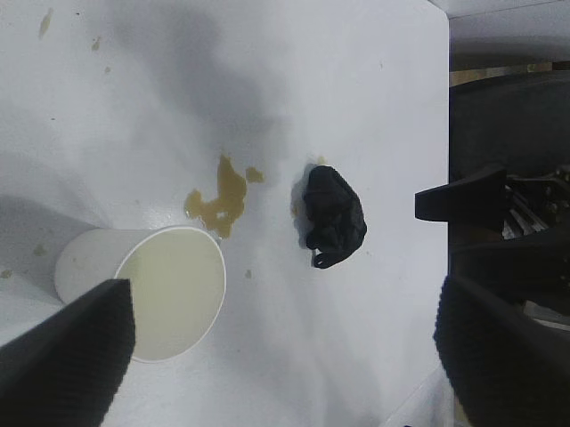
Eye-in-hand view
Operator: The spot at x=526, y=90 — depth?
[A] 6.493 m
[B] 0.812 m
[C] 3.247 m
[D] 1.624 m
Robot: [B]
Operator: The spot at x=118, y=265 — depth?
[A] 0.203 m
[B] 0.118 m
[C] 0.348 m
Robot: [A]
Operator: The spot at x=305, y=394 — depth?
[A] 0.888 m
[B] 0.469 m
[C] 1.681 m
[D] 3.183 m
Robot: [B]
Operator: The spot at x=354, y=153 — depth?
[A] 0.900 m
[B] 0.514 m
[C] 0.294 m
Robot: [B]
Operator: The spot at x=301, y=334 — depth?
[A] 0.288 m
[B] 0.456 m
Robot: [B]
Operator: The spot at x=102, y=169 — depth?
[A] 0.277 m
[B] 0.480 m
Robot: [A]
